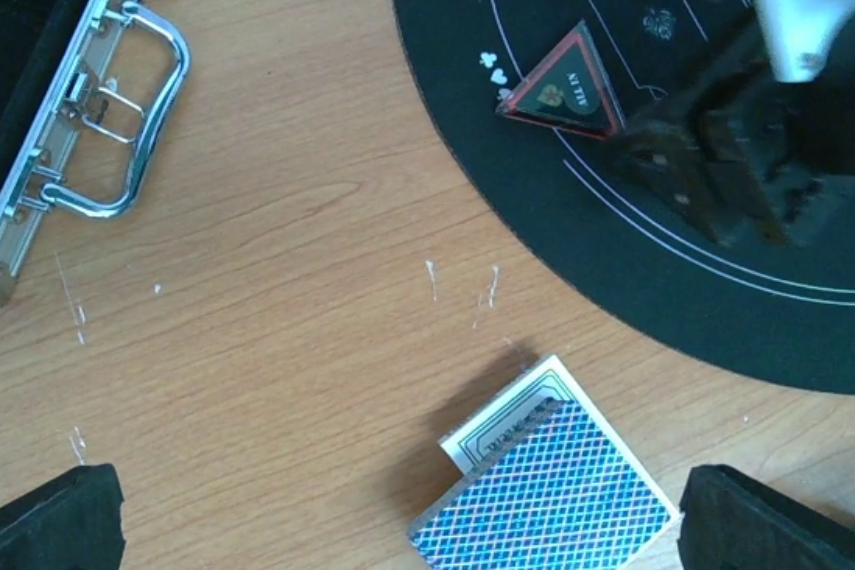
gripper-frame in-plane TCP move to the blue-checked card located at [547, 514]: right: 59 millimetres; down: 116 millimetres
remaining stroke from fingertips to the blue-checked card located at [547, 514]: 111 millimetres
